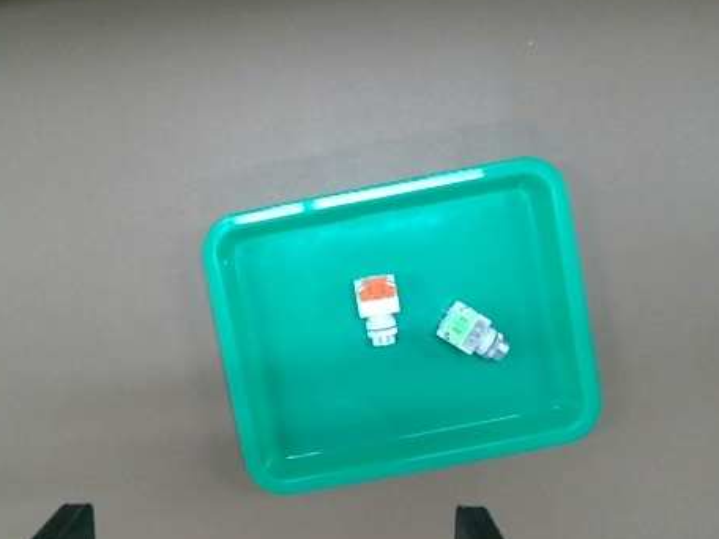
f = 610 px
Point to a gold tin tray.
gold tin tray not visible
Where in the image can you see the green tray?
(281,434)
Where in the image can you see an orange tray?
not visible
